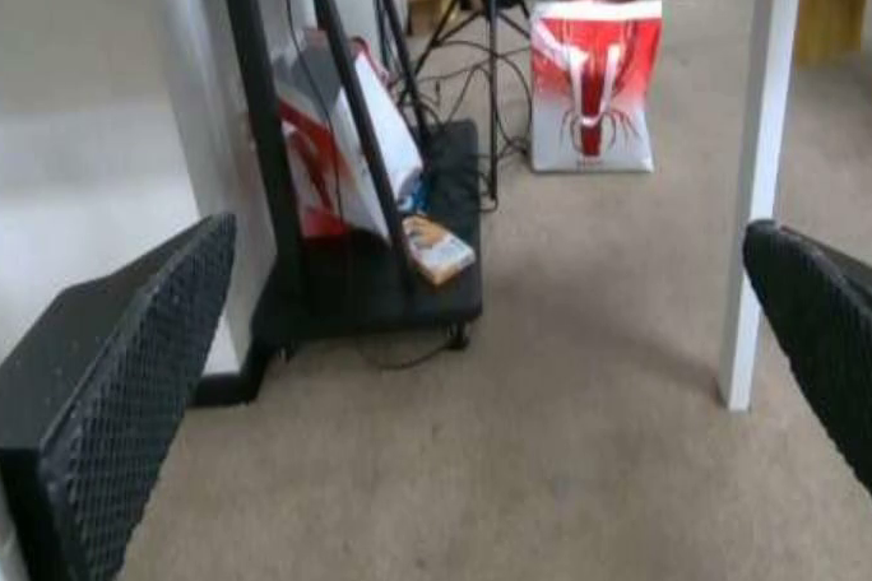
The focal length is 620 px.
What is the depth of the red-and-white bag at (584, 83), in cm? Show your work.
Actual size ≈ 26.0 cm
Edge pixels: (532, 83), (648, 84)
Size in the image = sqrt((648 - 532)^2 + (84 - 83)^2) = 116 px
Depth = focal length * actual size / size in the image = 620 * 26.0 / 116 = 139.0 cm
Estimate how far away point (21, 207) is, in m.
0.952
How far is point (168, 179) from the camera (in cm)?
92.6
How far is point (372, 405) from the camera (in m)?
1.023
